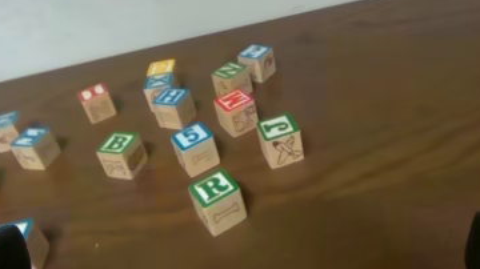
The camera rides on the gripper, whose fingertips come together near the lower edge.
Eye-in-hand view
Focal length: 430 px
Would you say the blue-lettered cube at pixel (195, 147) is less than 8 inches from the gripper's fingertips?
no
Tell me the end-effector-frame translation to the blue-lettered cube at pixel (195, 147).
left by 1.4 inches, down by 4.4 inches, forward by 9.4 inches
